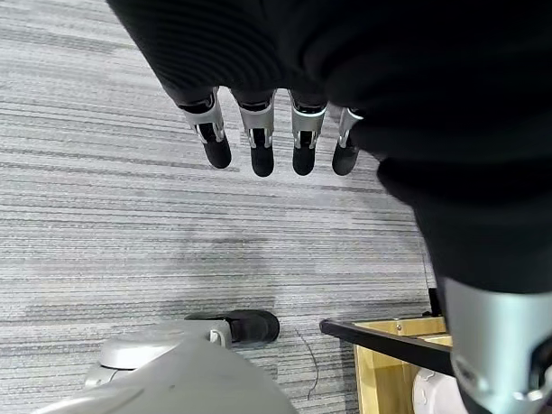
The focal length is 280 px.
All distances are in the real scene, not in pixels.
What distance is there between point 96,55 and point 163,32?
0.728 m

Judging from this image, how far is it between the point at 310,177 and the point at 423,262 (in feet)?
1.105

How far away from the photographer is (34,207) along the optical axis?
52.9cm

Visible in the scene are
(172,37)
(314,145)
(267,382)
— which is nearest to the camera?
(172,37)

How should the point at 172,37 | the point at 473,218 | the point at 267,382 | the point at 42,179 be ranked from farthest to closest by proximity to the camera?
1. the point at 42,179
2. the point at 267,382
3. the point at 172,37
4. the point at 473,218

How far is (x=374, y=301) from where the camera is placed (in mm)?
605

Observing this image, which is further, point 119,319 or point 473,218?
point 119,319

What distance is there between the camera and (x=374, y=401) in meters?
0.441

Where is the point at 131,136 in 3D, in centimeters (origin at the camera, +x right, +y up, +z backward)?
(-30.1, 14.5, -60.3)

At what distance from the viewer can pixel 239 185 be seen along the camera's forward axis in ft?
2.043

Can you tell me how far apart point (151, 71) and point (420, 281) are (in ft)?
2.554

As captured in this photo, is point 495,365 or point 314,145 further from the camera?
point 314,145

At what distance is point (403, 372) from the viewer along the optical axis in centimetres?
46.8

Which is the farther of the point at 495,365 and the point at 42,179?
the point at 42,179

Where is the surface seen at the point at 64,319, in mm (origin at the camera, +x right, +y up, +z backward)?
(-370, -198, -487)

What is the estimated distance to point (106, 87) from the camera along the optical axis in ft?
2.042

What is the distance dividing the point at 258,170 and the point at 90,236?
0.472 meters

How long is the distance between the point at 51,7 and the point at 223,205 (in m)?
0.582

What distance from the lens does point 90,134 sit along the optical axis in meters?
0.586

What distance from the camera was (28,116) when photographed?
1.871 feet

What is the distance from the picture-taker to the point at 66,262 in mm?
514

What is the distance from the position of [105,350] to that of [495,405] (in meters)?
0.305

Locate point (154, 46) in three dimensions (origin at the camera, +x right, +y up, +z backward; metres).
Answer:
(-0.033, 0.043, -0.080)
